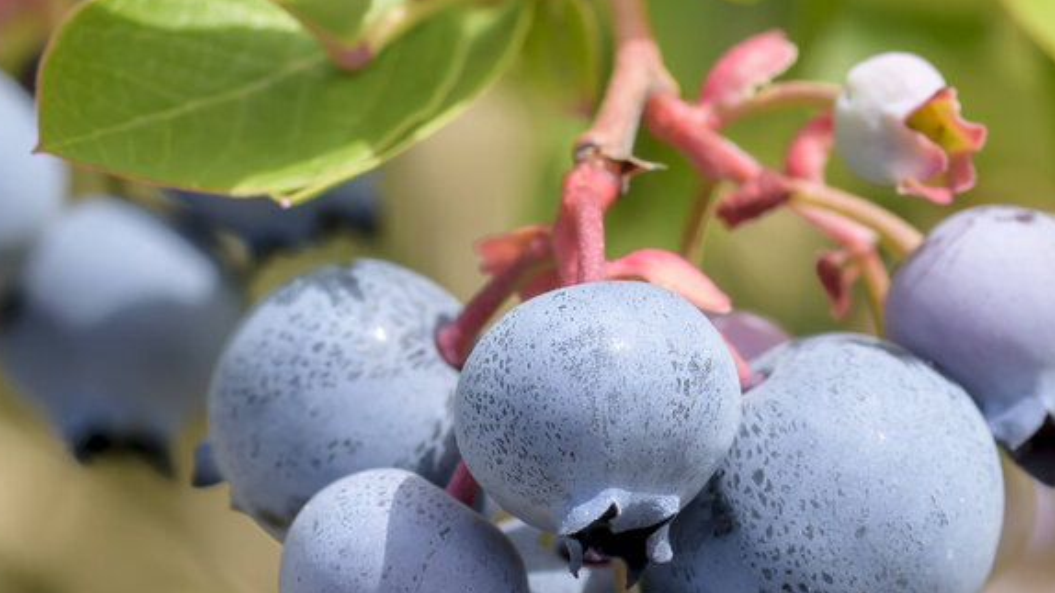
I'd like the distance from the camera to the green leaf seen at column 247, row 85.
approximately 11.7 centimeters
